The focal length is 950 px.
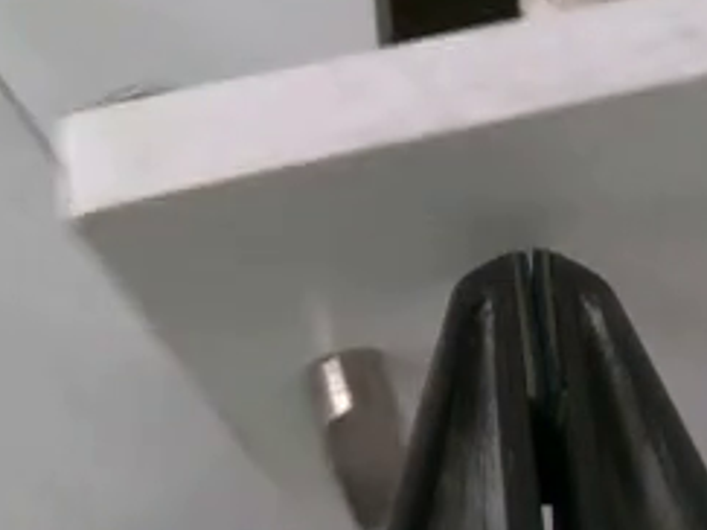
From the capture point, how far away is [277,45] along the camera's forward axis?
417mm

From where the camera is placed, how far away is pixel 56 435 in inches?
39.41

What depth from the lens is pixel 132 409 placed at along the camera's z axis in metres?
1.004

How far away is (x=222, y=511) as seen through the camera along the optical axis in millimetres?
958

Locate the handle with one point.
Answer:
[347, 400]

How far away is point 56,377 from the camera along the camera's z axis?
3.355 ft

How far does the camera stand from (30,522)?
972 mm
